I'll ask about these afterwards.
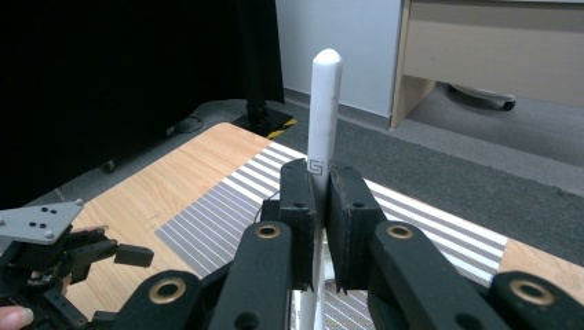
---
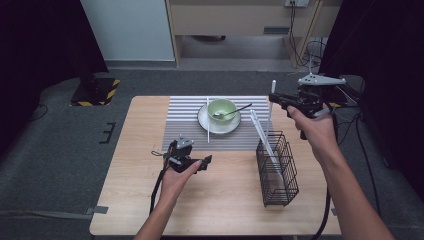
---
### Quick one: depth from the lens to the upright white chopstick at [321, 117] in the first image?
roughly 0.09 metres

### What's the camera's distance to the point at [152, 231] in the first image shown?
roughly 0.50 metres

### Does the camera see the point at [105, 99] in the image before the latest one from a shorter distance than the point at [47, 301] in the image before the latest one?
nope

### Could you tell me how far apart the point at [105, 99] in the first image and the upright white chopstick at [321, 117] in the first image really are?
roughly 1.59 metres

